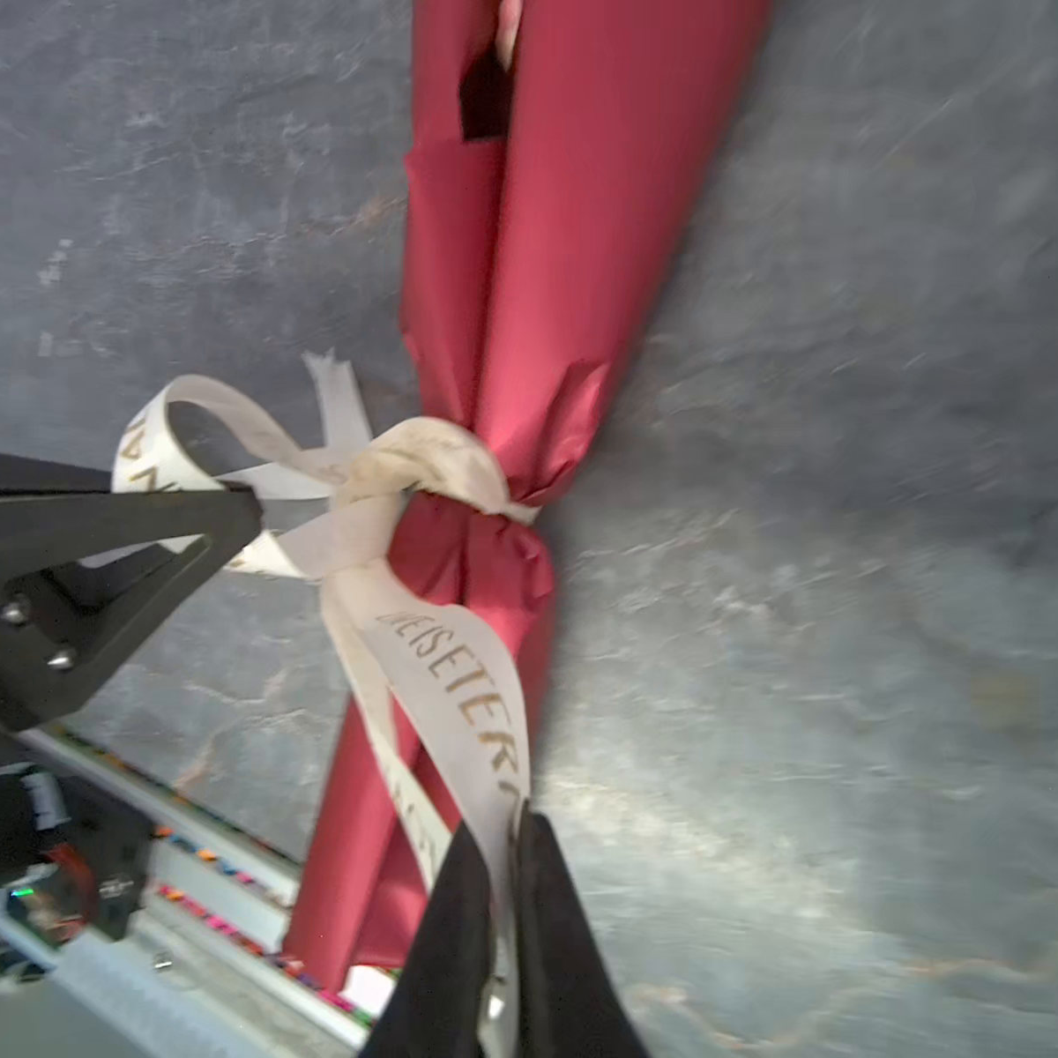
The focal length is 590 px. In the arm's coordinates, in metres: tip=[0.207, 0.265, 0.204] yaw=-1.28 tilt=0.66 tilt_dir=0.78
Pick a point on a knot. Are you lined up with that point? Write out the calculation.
Knot: pixel (432, 468)
Going straight down, the gripper lands at: (636, 667)
Error right in the picture ≈ -0.076 m
Error up in the picture ≈ 0.082 m
Picture right, in the arm's axes = (cos(yaw), sin(yaw)) = (cos(-1.28), sin(-1.28)) = (0.287, -0.958)
Picture up, in the arm's axes = (-sin(yaw), cos(yaw)) = (0.958, 0.287)
Move = error right · picture right + error up · picture up = -0.076 · (0.287, -0.958) + 0.082 · (0.958, 0.287) = (0.057, 0.096) m
New position = tip + move = (0.207, 0.265) + (0.057, 0.096) = (0.264, 0.361) m
Distance to move = √(0.057² + 0.096²) = 0.112 m
Lined up (within 0.02 m)? 0.112 ≥ 0.02, so no
